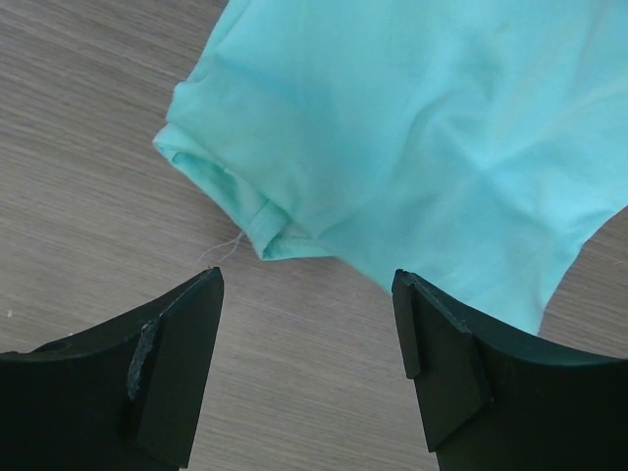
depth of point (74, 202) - 8.1 in
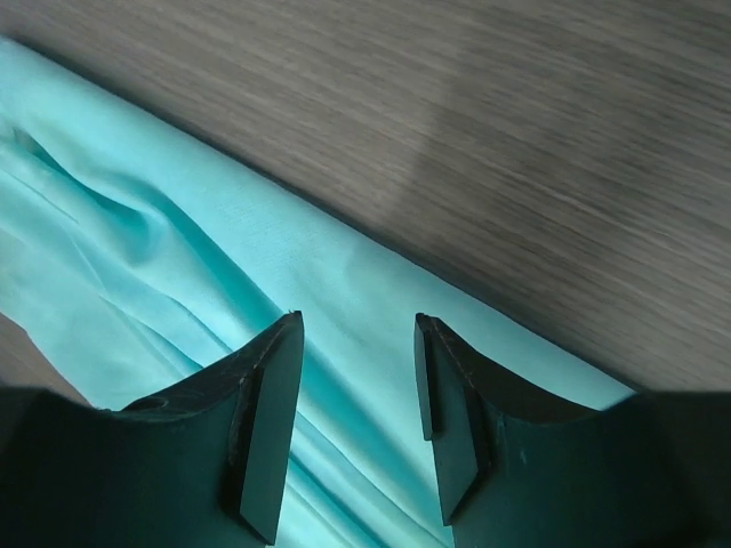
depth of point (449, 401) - 3.9 in
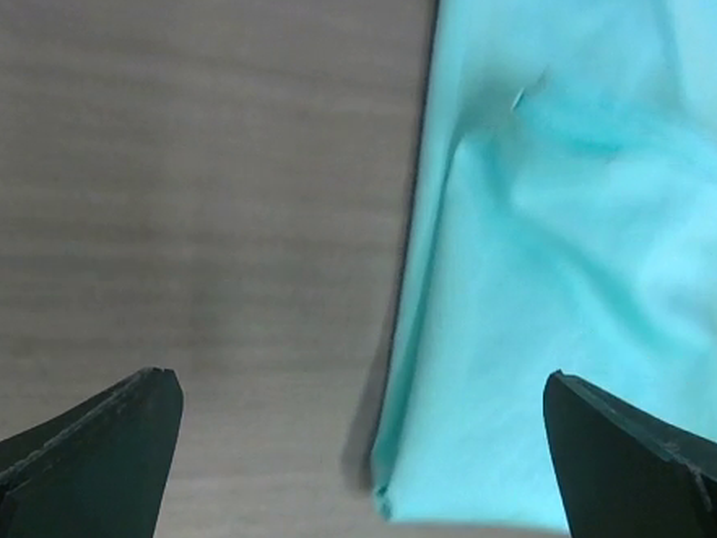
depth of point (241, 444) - 9.6 in
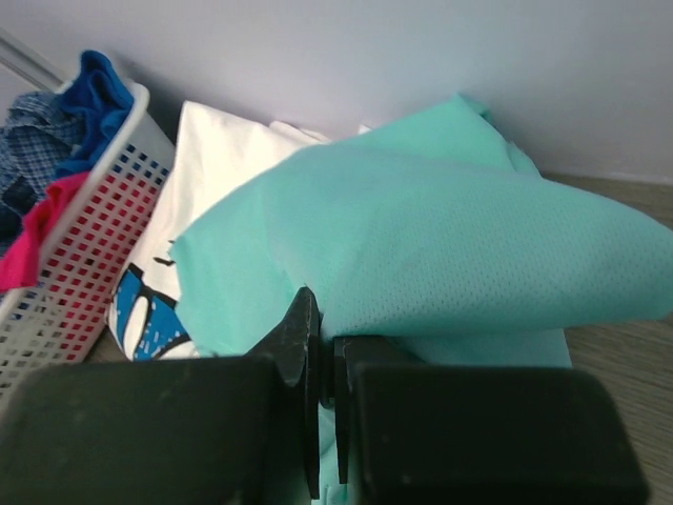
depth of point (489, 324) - 4.2 in
